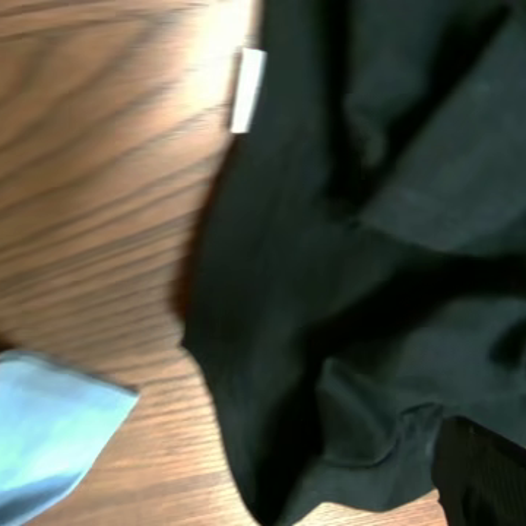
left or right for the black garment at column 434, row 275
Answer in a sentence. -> The side of the gripper that the black garment at column 434, row 275 is on is the right.
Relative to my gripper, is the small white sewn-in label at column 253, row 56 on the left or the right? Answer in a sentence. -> In the photo, the small white sewn-in label at column 253, row 56 is found to the right of the gripper.
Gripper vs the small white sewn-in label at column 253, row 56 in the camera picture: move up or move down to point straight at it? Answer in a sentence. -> To be aimed dead at the small white sewn-in label at column 253, row 56, I should move in my camera view up.
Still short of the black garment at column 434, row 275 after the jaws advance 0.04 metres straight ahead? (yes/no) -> Yes.
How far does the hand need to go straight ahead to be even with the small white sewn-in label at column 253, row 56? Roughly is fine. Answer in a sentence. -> The approach depth from the fingertips to the small white sewn-in label at column 253, row 56 is about 0.10 metres.
